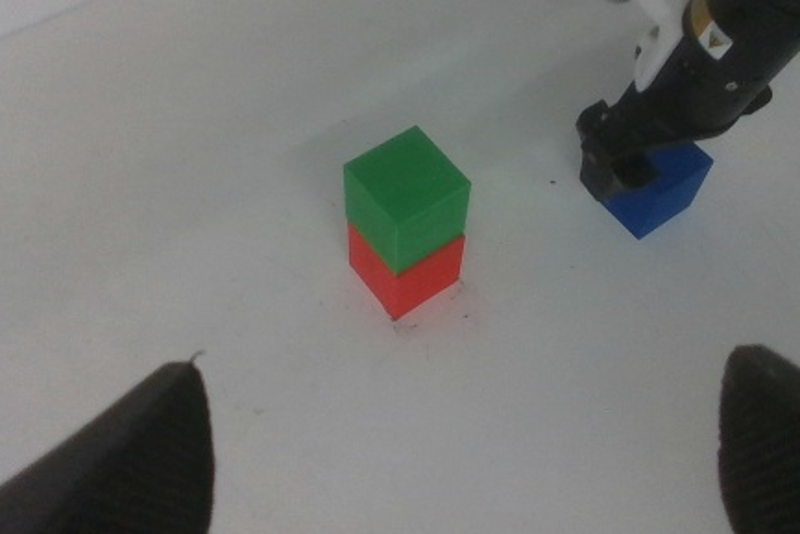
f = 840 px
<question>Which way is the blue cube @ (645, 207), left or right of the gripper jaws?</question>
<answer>Right</answer>
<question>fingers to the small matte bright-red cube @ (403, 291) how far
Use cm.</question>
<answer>37.4 centimeters</answer>
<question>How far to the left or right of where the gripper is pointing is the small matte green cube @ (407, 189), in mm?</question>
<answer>Left 20 millimeters</answer>
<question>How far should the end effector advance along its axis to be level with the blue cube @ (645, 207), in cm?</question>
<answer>40.0 centimeters</answer>
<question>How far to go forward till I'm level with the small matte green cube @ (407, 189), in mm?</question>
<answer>317 millimeters</answer>
